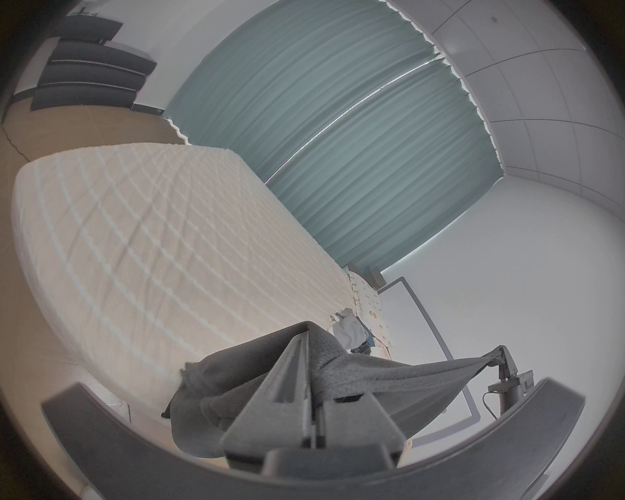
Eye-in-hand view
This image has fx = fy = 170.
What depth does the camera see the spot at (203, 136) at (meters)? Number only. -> 1.45
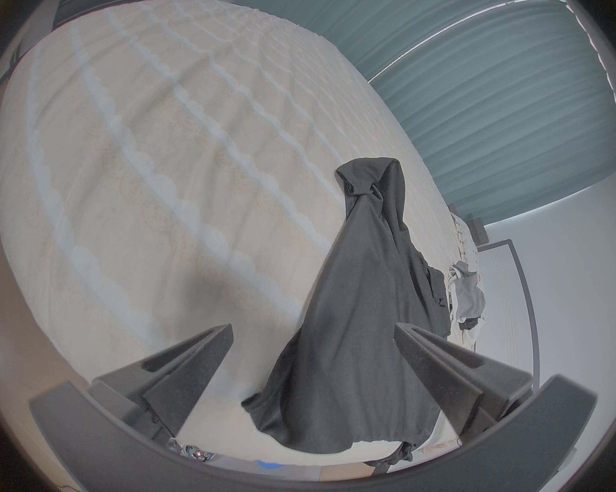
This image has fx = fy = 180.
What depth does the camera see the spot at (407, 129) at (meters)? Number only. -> 1.15
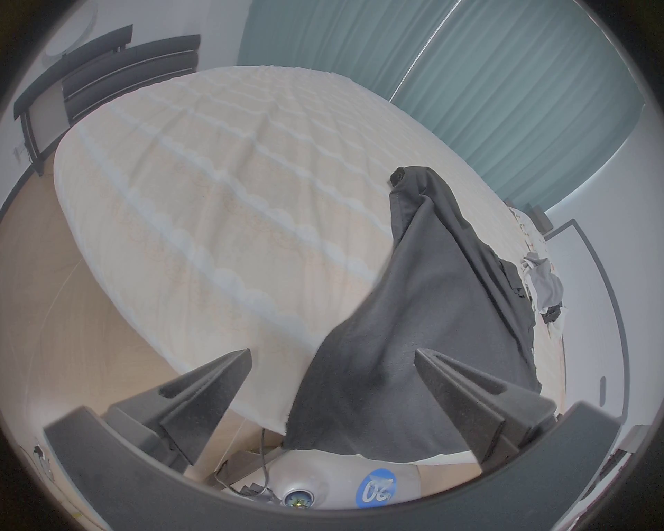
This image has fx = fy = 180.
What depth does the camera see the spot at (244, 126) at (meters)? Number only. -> 0.20
